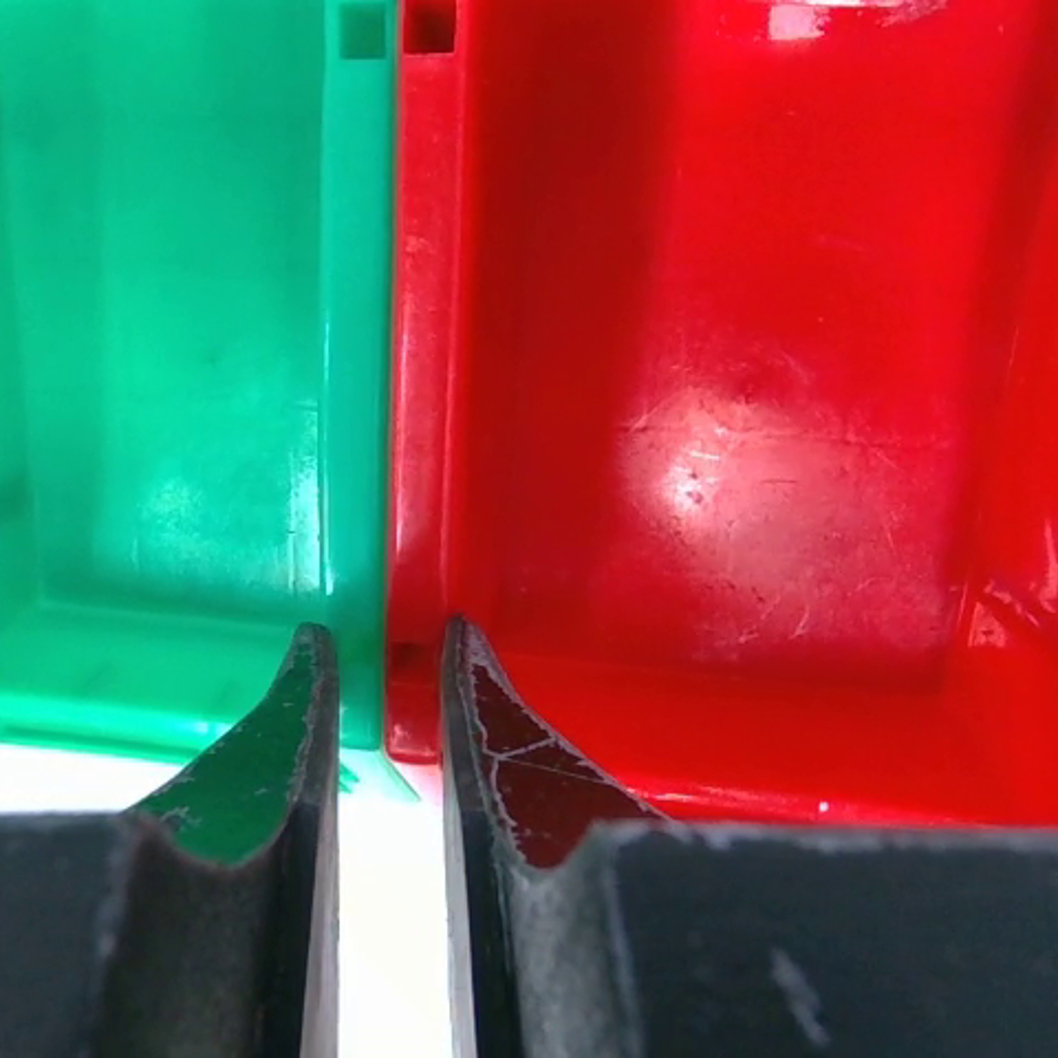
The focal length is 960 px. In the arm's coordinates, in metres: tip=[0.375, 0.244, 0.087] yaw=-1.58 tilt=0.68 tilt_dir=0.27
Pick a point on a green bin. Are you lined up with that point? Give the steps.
Green bin: pixel (36, 199)
Going straight down, the gripper lands at: (404, 625)
Error right in the picture ≈ -0.105 m
Error up in the picture ≈ 0.075 m
Picture right, in the arm's axes = (cos(yaw), sin(yaw)) = (cos(-1.58), sin(-1.58)) = (-0.009, -1.000)
Picture up, in the arm's axes = (-sin(yaw), cos(yaw)) = (1.000, -0.009)
Move = error right × picture right + error up × picture up = -0.105 × (-0.009, -1.000) + 0.075 × (1.000, -0.009) = (0.076, 0.104) m
Goal = tip + move = (0.375, 0.244) + (0.076, 0.104) = (0.451, 0.348) m
Length of the move = √(0.076² + 0.104²) = 0.129 m
Lined up (within 0.02 m)? 0.129 ≥ 0.02, so no
